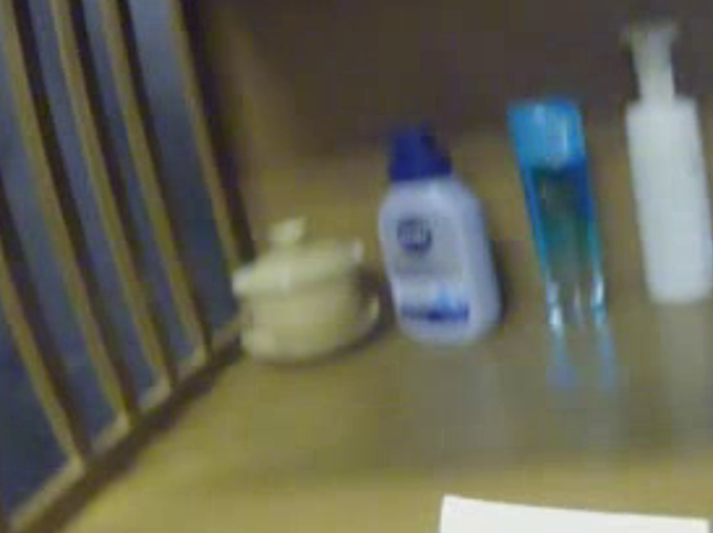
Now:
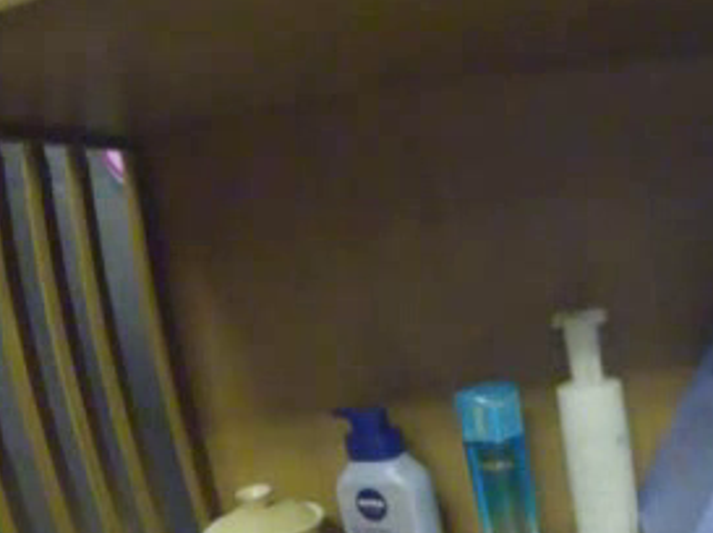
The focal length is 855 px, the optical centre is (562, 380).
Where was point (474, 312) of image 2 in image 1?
[535, 46]
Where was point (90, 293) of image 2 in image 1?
[112, 36]
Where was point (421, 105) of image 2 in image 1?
out of view
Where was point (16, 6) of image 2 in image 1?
out of view
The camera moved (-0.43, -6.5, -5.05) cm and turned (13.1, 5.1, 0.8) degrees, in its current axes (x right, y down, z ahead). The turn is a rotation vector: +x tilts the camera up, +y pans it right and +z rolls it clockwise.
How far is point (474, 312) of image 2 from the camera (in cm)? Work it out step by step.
Same point in image 1: (535, 46)
Lens distortion: too large to triangulate
Depth ≈ 58.0 cm
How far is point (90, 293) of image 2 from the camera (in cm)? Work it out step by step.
Same point in image 1: (112, 36)
Lens distortion: too large to triangulate
Depth ≈ 46.7 cm
